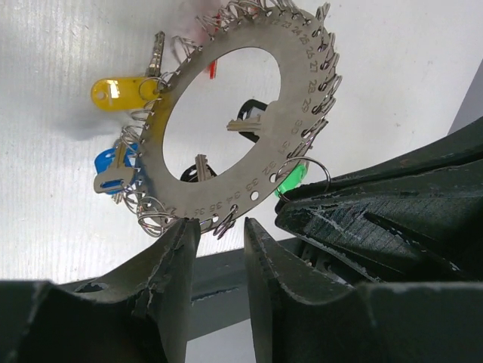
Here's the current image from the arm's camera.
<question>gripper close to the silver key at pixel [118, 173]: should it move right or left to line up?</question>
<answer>left</answer>
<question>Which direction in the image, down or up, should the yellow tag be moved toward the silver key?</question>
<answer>down</answer>
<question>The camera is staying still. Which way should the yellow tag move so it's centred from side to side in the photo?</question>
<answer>right</answer>
